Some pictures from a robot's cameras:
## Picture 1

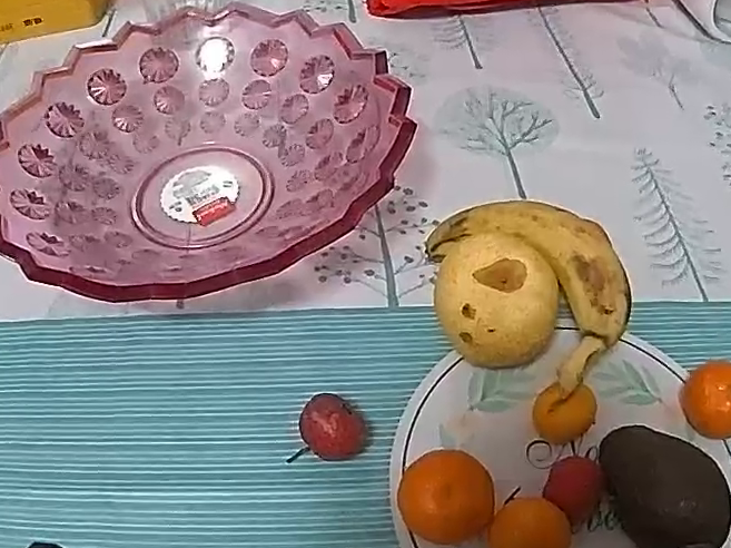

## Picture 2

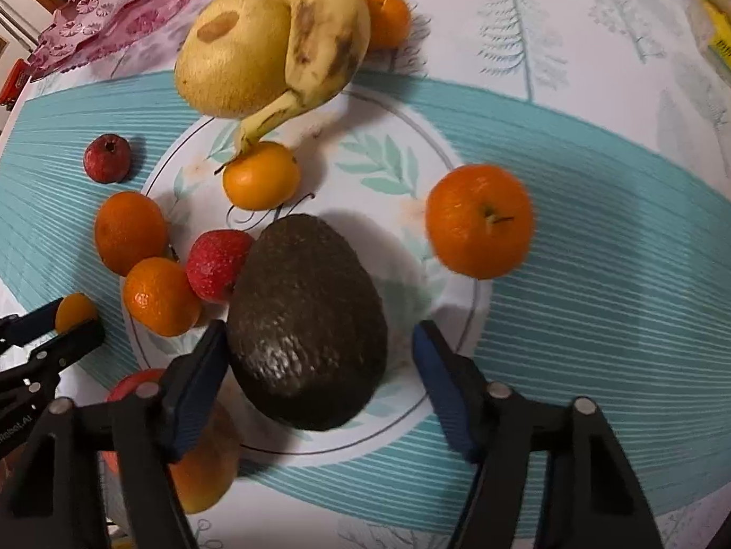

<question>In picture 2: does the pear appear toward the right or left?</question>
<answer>left</answer>
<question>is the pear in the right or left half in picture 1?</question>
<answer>right</answer>
